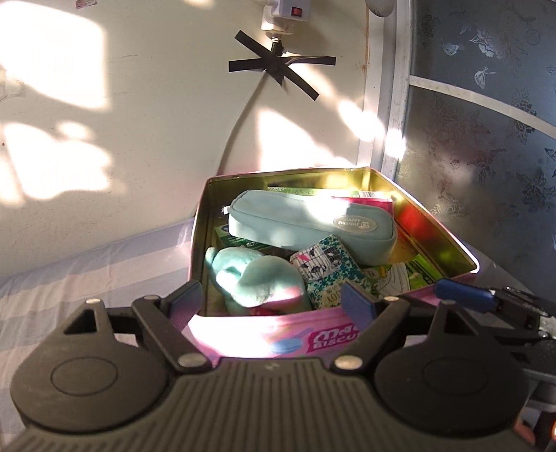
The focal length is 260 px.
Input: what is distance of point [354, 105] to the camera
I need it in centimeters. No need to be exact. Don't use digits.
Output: Fifty-four centimetres
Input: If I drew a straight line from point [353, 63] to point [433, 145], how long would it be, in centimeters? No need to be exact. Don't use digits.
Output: Twenty-five centimetres
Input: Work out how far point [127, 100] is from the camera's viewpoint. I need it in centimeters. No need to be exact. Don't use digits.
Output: Thirty centimetres
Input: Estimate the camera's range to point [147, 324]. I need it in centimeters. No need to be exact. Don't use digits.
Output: Seven centimetres
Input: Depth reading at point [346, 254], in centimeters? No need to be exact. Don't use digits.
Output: Twenty-six centimetres
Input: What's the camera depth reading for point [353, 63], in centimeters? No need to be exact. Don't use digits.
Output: Forty-eight centimetres
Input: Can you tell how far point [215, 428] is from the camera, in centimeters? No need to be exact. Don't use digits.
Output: Four centimetres
